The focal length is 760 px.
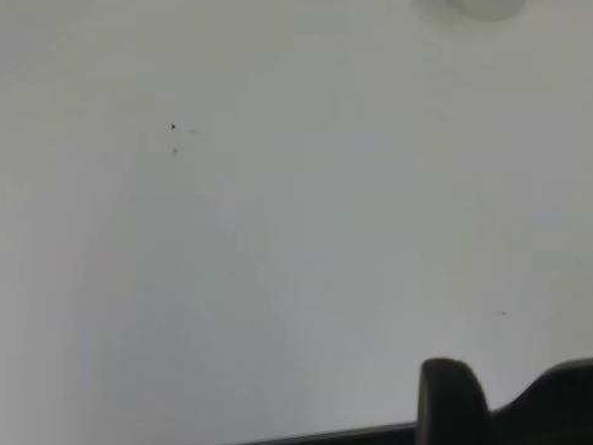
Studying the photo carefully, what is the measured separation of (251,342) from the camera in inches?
19.17

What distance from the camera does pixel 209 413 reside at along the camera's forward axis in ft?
1.529

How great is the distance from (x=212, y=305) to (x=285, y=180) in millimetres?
106

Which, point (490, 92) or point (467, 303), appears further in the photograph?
point (490, 92)

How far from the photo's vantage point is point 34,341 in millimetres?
491

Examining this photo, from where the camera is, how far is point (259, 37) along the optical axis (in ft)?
1.980

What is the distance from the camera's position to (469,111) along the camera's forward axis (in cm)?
56.7

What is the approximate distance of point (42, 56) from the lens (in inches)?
23.54

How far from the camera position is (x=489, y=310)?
494 mm

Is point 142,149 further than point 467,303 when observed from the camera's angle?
Yes

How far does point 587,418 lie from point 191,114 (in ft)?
3.459

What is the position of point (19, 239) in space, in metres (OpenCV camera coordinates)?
(-0.190, 0.012, 0.525)

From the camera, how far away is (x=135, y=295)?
1.653 ft

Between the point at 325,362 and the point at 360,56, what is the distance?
0.811ft

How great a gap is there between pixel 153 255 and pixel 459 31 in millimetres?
296

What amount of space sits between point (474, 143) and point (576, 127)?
0.076 meters

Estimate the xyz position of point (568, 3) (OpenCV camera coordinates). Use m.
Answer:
(0.217, -0.174, 0.613)

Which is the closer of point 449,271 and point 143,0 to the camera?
point 449,271

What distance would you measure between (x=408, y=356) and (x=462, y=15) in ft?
0.941

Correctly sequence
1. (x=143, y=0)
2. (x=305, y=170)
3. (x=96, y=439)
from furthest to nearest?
(x=143, y=0) > (x=305, y=170) > (x=96, y=439)

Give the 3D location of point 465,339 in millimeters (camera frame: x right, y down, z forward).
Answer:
(108, 75, 485)

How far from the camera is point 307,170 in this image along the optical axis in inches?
21.50

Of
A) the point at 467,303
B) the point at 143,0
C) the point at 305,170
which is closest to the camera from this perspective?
the point at 467,303
